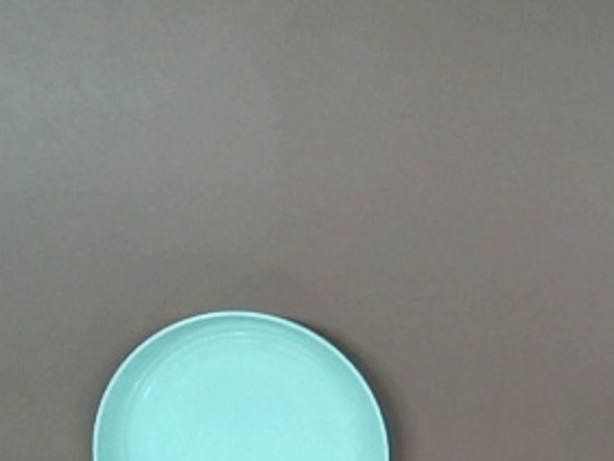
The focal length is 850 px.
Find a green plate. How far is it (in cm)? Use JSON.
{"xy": [243, 451], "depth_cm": 58.5}
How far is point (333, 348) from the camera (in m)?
0.553
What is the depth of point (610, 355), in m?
0.577
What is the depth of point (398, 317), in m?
0.575
